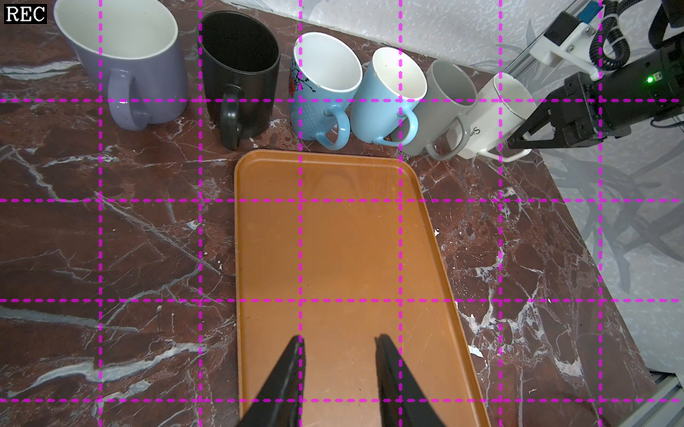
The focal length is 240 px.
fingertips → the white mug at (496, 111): 38.6 centimeters.
